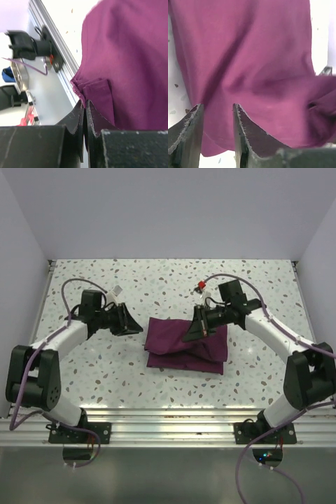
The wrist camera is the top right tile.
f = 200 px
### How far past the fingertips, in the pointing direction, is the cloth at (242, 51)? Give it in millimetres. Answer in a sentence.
The along-axis distance from the fingertips to the cloth at (242, 51) works out to 91 millimetres.

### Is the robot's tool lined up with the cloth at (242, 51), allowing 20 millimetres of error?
No.

